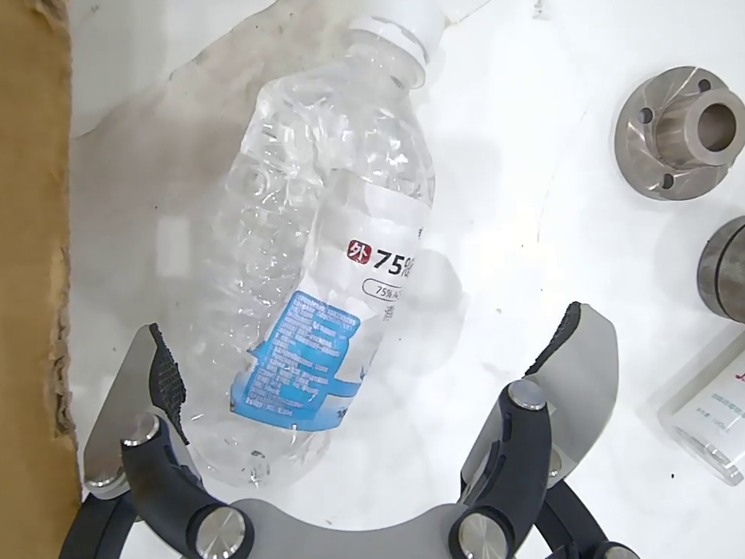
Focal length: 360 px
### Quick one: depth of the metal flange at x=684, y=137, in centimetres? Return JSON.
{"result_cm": 13.3}

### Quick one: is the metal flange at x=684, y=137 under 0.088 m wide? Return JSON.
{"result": true}

